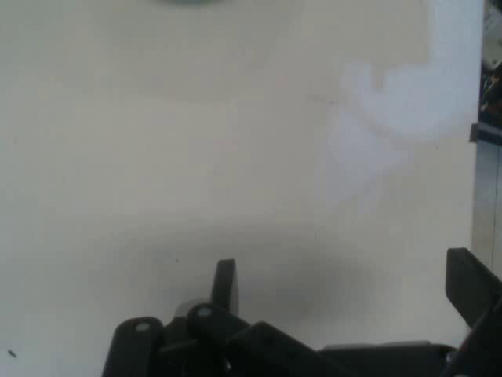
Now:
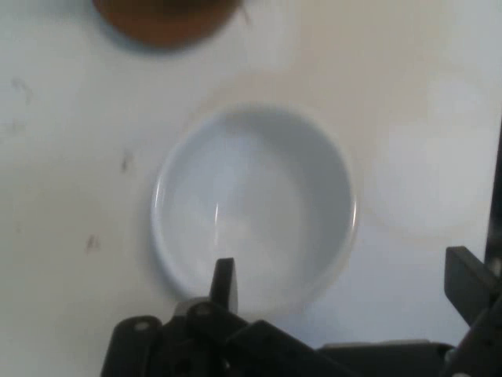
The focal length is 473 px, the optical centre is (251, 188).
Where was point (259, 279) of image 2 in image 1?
out of view
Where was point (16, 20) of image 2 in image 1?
out of view
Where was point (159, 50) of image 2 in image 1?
out of view
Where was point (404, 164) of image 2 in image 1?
out of view
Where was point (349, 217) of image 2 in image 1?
out of view
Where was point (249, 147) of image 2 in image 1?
out of view
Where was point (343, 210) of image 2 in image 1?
out of view
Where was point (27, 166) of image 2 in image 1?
out of view
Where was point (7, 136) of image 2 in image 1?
out of view
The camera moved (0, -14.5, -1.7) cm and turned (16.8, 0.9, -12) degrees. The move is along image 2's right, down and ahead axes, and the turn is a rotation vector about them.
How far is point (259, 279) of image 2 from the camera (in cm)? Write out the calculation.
Same point in image 1: out of view, so can't triangulate
Estimated depth ~ 37.7 cm
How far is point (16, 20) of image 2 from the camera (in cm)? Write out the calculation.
Same point in image 1: out of view, so can't triangulate
Estimated depth ~ 45.1 cm
